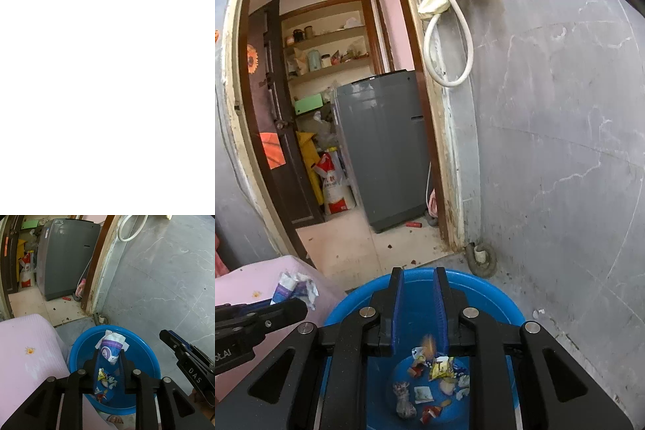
**Using depth, how far is the drain pipe at (480,258) from the grey washing machine at (384,149)?**
About 704 millimetres.

**Quick one: depth of the basin at (496,304)?**
About 255 millimetres.

**Let me know the depth of the drain pipe at (480,258).**
About 854 millimetres.

**What distance separates the spot at (252,265) from the camera?**
About 230 millimetres.

**How far off is the spot at (305,84) from whoever took this picture?**
About 1295 millimetres.

